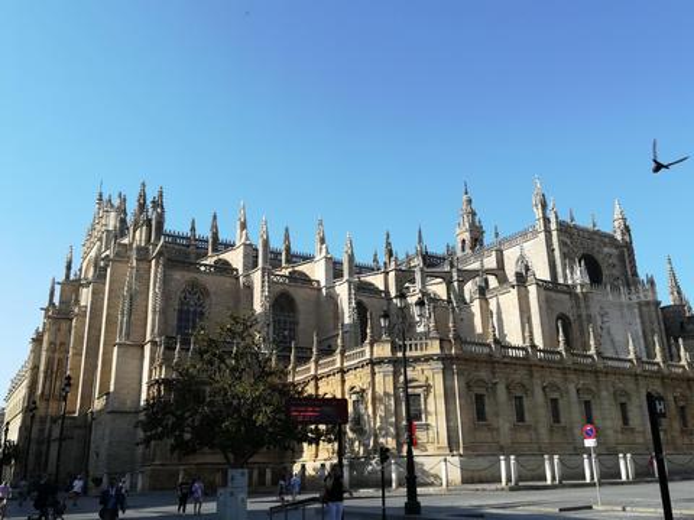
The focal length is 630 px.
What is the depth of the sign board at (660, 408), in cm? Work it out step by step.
Edge pixels: (658, 395), (662, 418)
True size ~ 36.0 cm
Size in pixels = sqrt((662 - 658)**2 + (418 - 395)**2) = 23 px
Depth = focal length * true size / size in pixels = 630 * 36.0 / 23 = 986.1 cm
